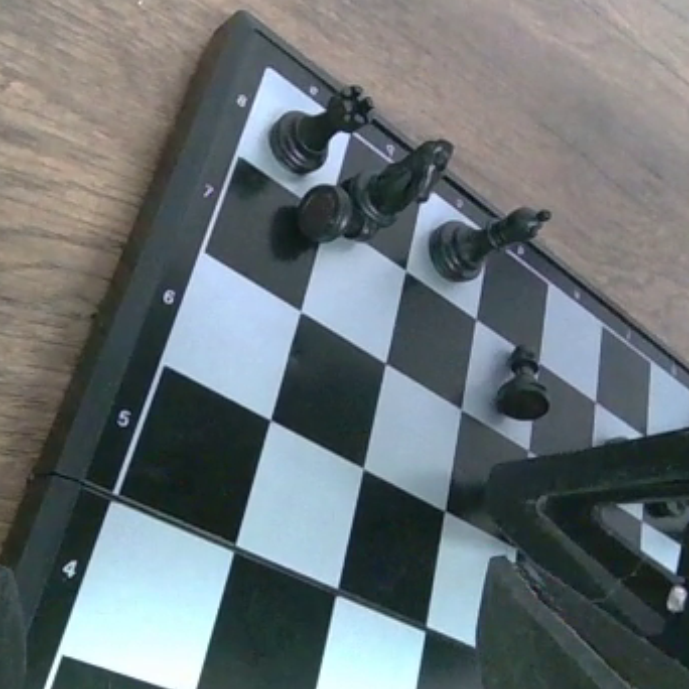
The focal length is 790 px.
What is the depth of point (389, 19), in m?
0.291
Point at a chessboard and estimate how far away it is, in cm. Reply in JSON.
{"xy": [242, 555], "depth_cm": 18.3}
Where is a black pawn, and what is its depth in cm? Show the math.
Location: (301, 138)
Endpoints: (280, 161), (359, 86)
Apparent size = √((359 - 280)² + (161 - 86)²) = 109 px
True size ≈ 2.9 cm
Distance from the camera = focal length · true size / apparent size = 790 · 2.9 / 109 = 21.0 cm
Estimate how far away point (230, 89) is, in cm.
21.5
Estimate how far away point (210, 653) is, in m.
0.172
